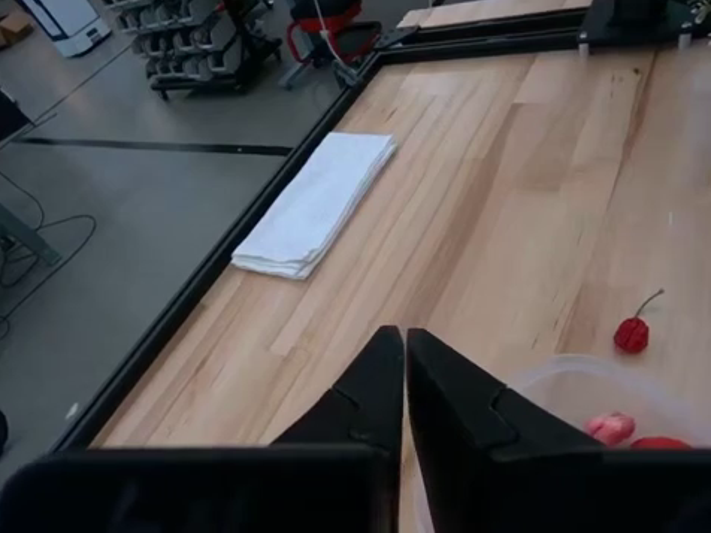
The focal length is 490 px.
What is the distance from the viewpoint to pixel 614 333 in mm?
367

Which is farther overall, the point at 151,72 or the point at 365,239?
the point at 151,72

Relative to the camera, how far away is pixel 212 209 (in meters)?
2.457

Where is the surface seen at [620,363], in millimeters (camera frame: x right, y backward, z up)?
(194, -350, -71)

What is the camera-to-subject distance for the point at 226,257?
0.586 metres

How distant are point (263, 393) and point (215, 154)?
2.625 m

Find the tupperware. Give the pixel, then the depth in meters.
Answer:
(611, 400), 0.335 meters

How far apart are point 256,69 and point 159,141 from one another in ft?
2.690

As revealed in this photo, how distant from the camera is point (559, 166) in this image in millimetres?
505

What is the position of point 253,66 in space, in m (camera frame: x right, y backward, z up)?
(-0.695, -3.285, 1.357)

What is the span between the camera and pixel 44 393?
198.0 centimetres

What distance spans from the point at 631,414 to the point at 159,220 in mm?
2588

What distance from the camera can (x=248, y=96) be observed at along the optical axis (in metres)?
3.221

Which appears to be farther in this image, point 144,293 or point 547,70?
point 144,293

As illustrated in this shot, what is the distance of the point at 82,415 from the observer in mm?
484

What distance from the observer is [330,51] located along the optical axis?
2.867 metres

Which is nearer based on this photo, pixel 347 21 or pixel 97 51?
pixel 347 21

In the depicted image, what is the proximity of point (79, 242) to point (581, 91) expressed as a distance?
283.2 cm
